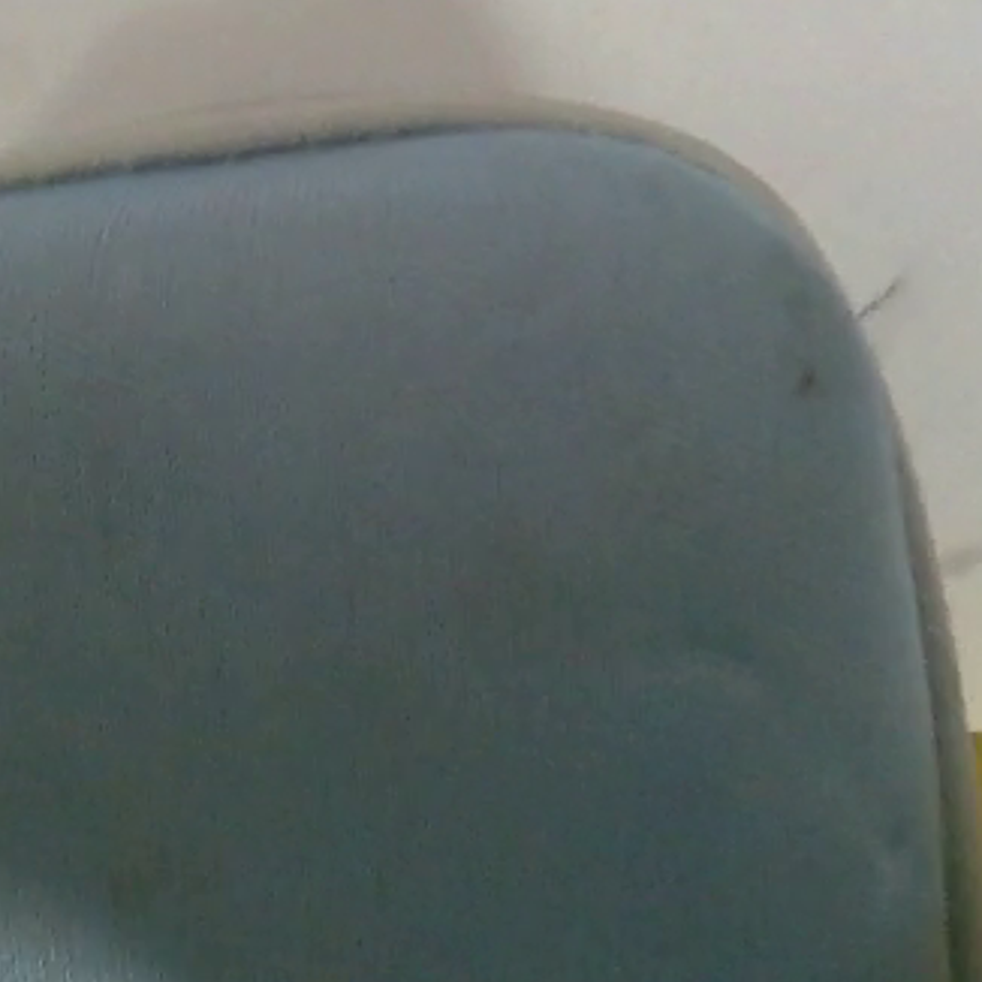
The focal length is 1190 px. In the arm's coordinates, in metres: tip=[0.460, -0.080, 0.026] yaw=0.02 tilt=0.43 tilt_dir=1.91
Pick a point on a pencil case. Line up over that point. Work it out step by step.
Pencil case: pixel (350, 594)
Spot straight below the gripper: (356, 789)
Offset right in the image: about 0.001 m
Offset up in the image: about 0.019 m
Image right, in the arm's axes = (cos(yaw), sin(yaw)) = (cos(0.02), sin(0.02)) = (1.000, 0.020)
Image up, in the arm's axes = (-sin(yaw), cos(yaw)) = (-0.020, 1.000)
Move = offset right * image right + offset up * image up = 0.001 * (1.000, 0.020) + 0.019 * (-0.020, 1.000) = (0.001, 0.019) m
New position = tip + move = (0.460, -0.080) + (0.001, 0.019) = (0.461, -0.061) m
Distance to move = sqrt(0.001^2 + 0.019^2) = 0.019 m
Lined up before the move (within 0.02 m)? 0.019 < 0.02, so yes
